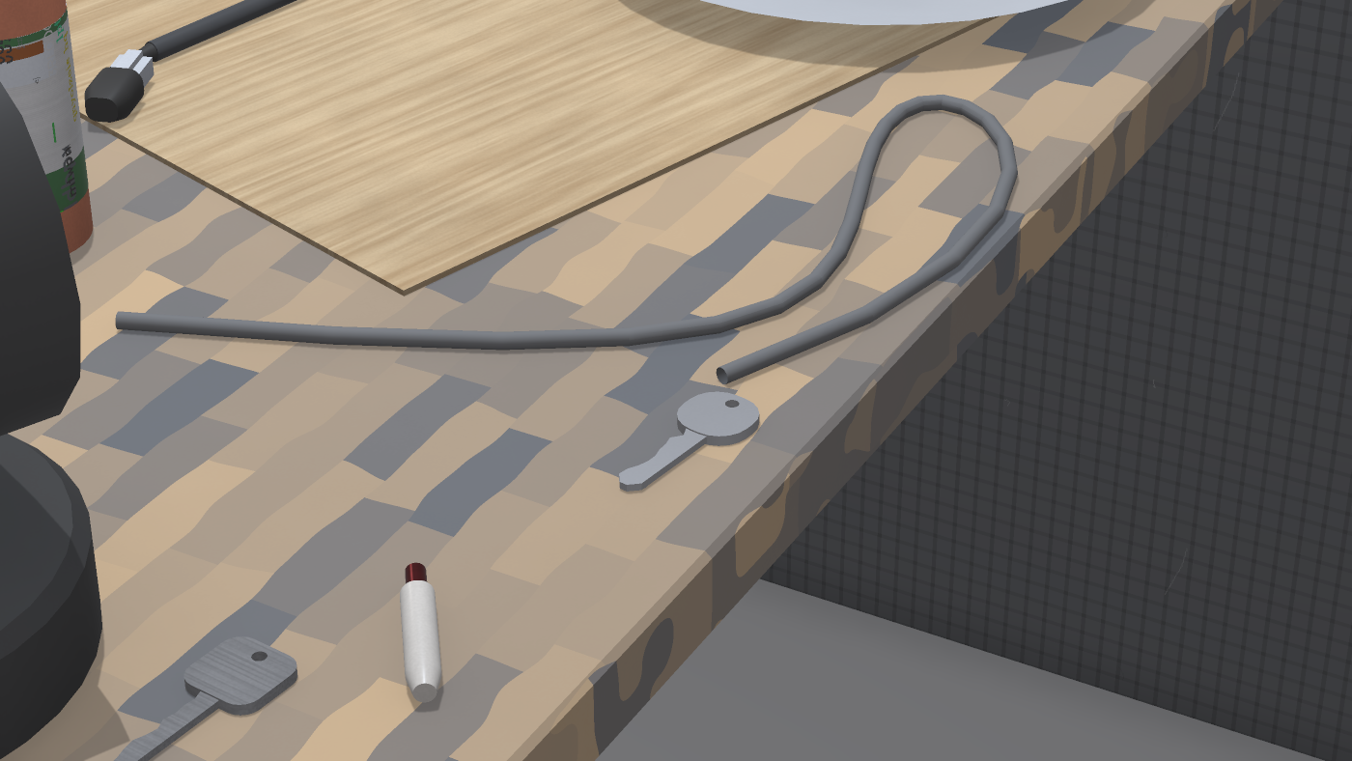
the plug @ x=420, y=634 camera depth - 29 in.
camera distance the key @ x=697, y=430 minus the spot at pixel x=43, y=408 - 5 in.
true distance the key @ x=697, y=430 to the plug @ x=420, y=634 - 5 in.
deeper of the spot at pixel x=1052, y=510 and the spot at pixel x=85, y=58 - The spot at pixel x=1052, y=510.
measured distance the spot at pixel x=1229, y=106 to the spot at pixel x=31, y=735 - 38 in.
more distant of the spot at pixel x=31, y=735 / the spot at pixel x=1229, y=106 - The spot at pixel x=1229, y=106.
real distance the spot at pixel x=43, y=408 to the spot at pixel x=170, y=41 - 14 in.
